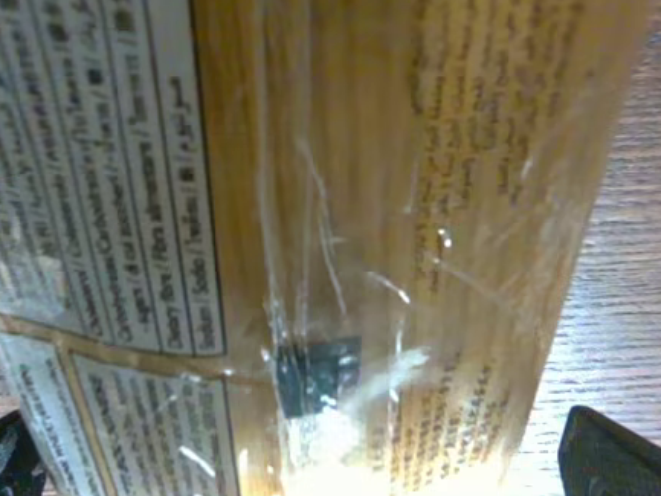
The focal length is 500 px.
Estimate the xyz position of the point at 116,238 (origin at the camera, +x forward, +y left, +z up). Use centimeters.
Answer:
(4.5, 2.0, 0.1)

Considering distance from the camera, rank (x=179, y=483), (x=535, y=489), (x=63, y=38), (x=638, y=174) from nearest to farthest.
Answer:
1. (x=63, y=38)
2. (x=179, y=483)
3. (x=638, y=174)
4. (x=535, y=489)

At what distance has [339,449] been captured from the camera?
0.206 feet

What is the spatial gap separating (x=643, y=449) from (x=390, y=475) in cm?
3.9

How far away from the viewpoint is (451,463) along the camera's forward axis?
74 mm

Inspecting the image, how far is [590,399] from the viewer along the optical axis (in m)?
0.11

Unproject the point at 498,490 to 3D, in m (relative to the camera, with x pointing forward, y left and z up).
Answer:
(0.085, -0.029, -0.042)

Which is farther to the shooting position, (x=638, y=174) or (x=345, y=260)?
(x=638, y=174)

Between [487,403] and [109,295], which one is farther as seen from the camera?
[487,403]

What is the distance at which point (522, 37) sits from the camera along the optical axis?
1.74 inches

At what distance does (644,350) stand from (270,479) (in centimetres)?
8.4

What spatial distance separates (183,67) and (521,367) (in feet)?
0.19

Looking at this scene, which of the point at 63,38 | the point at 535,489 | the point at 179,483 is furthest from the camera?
the point at 535,489

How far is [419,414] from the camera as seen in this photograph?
0.216 feet

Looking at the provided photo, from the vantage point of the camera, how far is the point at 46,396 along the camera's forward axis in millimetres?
60

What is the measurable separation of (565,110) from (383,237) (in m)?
0.02

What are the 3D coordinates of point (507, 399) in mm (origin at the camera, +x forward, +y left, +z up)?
(72, -25, -22)

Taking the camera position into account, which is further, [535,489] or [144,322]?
[535,489]

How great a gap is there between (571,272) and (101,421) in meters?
0.06

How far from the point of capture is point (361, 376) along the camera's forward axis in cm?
5.8

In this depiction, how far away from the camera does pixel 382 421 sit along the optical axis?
0.06 meters

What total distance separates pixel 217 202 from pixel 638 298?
89mm

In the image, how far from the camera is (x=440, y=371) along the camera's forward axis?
0.208ft
